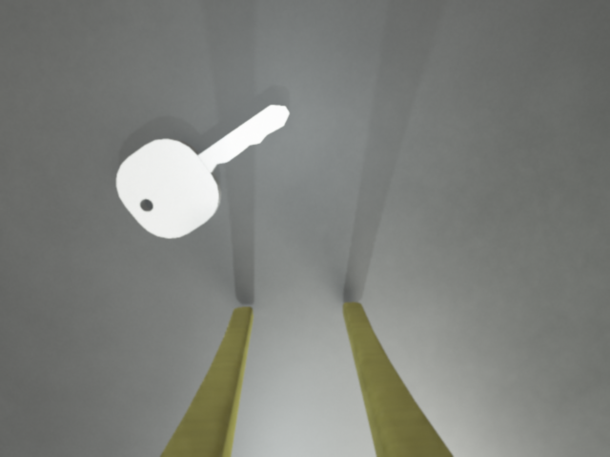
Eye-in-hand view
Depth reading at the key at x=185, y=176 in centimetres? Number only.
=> 9.4
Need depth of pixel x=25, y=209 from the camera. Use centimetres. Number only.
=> 9.9
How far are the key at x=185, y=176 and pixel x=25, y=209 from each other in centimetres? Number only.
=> 5.2
